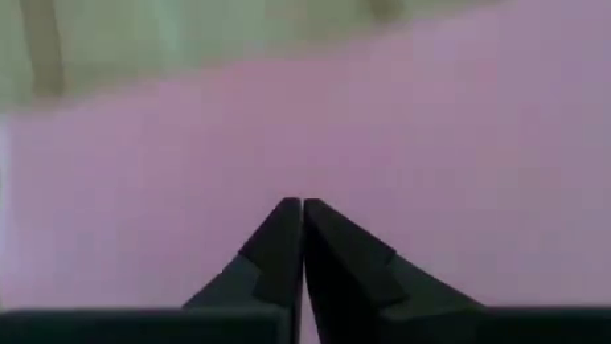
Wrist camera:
(1) What's the range from the camera to the spot at (91, 193)?
Solution: Close to 132 millimeters.
(2) What's the range from the camera to the spot at (448, 152)?
Solution: Close to 147 millimeters.
(3) What's the range from the camera to the spot at (451, 342)?
Solution: Close to 42 millimeters.
(4) What's the range from the camera to the spot at (304, 52)?
Solution: Close to 151 millimeters.
(5) What's the range from the camera to the spot at (62, 234)?
Solution: Close to 128 millimeters.
